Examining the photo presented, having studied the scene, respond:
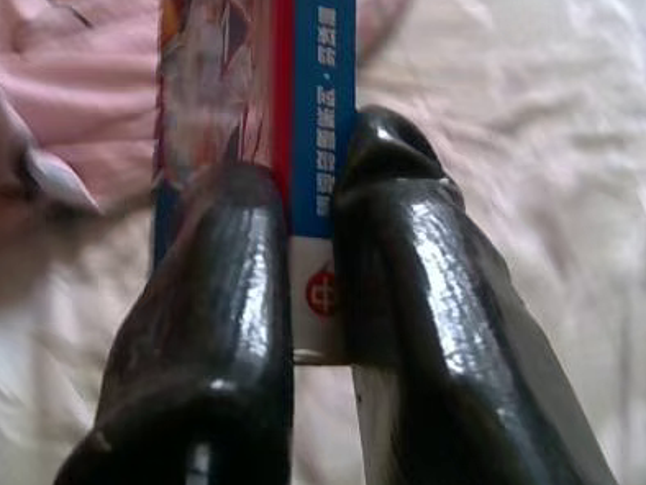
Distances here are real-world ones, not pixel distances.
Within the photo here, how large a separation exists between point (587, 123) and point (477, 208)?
0.126 meters

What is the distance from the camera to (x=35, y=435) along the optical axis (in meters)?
0.287

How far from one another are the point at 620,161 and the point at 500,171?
0.083m

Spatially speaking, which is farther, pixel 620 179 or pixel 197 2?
pixel 620 179

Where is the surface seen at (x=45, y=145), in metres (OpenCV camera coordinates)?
(-0.156, -0.054, 0.352)

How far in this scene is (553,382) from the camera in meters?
0.065

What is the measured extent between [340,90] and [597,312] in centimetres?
31.3

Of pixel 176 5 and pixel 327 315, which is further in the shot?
pixel 176 5

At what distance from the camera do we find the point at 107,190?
364 millimetres

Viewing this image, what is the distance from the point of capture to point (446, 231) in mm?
71

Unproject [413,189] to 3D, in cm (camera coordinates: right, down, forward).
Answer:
(1.0, -0.6, 7.7)

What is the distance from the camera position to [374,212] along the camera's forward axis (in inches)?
2.95

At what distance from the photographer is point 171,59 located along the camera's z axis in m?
0.197

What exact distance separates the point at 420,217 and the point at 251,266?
0.020 metres

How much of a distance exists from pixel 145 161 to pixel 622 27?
0.423 meters

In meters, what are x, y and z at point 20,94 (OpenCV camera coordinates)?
(-0.171, -0.083, 0.350)

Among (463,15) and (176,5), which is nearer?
(176,5)

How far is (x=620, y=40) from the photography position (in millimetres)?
542

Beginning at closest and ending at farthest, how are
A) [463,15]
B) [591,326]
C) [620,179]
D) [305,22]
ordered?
[305,22]
[591,326]
[620,179]
[463,15]

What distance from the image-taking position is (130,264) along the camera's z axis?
0.356 metres

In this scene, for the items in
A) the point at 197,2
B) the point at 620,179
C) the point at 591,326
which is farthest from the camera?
the point at 620,179

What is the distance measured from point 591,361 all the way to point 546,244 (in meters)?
0.077

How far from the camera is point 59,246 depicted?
1.170 ft
